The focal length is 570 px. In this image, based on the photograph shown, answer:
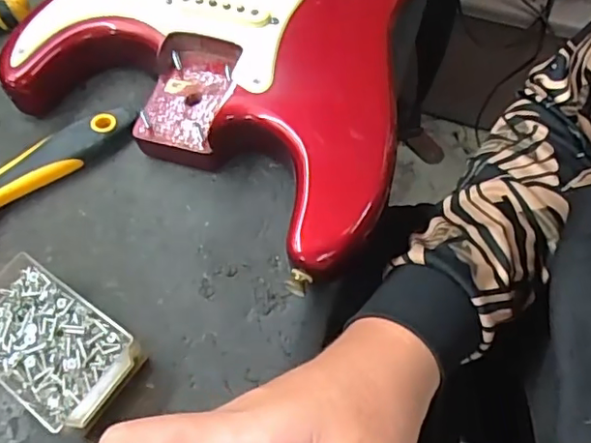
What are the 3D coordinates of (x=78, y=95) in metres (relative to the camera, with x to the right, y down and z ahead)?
(-0.158, -0.093, 0.408)

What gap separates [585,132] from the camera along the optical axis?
0.357 meters

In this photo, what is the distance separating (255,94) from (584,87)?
197mm

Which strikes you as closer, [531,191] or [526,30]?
[531,191]

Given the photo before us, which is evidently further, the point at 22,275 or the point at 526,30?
the point at 526,30

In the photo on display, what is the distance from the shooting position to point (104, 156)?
37.7 cm

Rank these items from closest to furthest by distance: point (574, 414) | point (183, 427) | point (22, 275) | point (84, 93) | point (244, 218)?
point (183, 427), point (574, 414), point (22, 275), point (244, 218), point (84, 93)

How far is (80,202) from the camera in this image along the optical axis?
36.9cm

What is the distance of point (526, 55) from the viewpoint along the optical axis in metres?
0.975

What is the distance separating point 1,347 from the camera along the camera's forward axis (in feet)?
1.017

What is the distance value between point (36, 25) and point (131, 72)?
0.228ft

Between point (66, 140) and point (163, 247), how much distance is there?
10.0 cm

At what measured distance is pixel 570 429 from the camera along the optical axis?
285mm

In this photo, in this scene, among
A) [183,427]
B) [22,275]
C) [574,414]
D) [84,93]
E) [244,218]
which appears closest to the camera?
[183,427]

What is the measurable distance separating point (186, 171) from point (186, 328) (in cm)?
10.5

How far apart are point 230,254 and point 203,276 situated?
0.067ft

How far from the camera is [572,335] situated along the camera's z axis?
0.992ft

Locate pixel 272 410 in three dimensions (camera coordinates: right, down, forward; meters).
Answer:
(-0.009, 0.075, 0.235)

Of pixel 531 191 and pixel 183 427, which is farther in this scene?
pixel 531 191

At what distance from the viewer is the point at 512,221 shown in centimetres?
33.4

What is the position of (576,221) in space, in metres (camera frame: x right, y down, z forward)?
(0.154, -0.001, 0.319)

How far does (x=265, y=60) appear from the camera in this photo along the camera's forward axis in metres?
0.354

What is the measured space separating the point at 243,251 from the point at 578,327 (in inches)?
7.37
